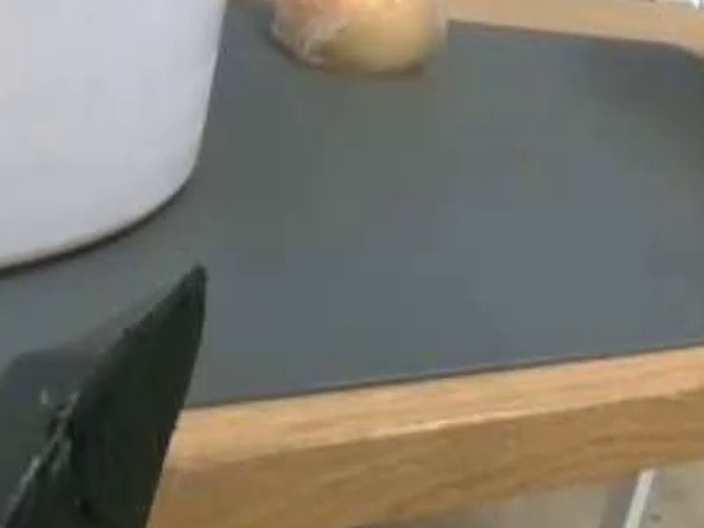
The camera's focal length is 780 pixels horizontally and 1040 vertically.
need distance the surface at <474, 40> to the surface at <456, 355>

Roughly 36.8 cm

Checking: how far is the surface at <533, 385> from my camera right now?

Roughly 22.1 cm

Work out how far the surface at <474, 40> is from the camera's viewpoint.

Roughly 55.9 cm

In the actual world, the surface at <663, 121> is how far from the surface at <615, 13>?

Roughly 36.6 cm

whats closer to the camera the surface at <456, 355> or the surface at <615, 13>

The surface at <456, 355>

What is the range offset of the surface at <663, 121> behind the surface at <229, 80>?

Roughly 7.3 cm

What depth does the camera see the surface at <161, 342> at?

Roughly 11.3 cm

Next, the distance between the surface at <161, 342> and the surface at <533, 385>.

Roughly 13.5 cm

